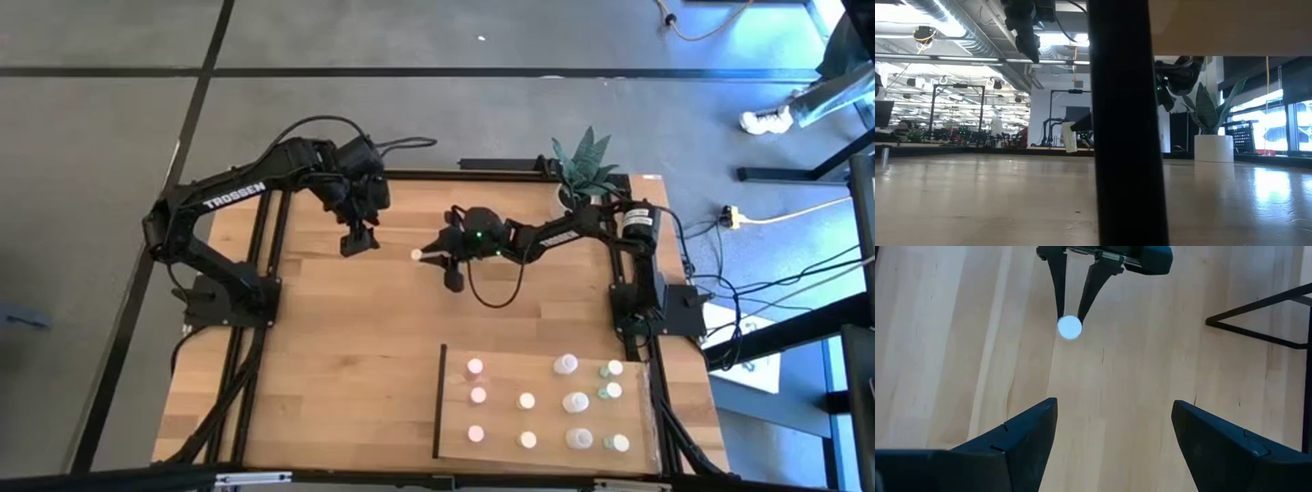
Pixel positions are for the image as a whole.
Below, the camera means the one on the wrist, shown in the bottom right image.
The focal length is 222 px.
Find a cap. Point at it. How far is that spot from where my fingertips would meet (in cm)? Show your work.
Where the fingertips would meet: pixel (1115, 409), depth ≈ 11.0 cm
Cap: pixel (1069, 327), depth ≈ 25.1 cm
Forward = object depth - fingertip depth = 25.1 - 11.0 = 14.1 cm
Right of the fingertips ≈ -3.9 cm
Down from the fingertips ≈ -6.8 cm
Straight-line distance = √(forward² + right² + down²) = √(14.1² + (-3.9)² + (-6.8)²) = 16.1 cm
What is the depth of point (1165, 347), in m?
0.362
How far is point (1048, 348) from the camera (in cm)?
32.5
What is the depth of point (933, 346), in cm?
29.4
